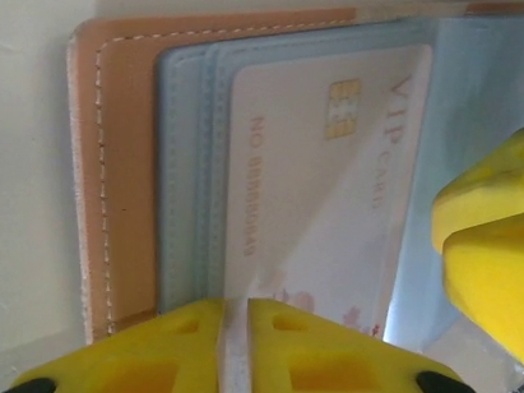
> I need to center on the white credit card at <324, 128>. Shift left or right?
right
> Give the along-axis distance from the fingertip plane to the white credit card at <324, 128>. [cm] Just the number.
1.9
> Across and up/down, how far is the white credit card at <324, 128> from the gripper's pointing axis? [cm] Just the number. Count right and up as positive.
[1.7, 3.1]
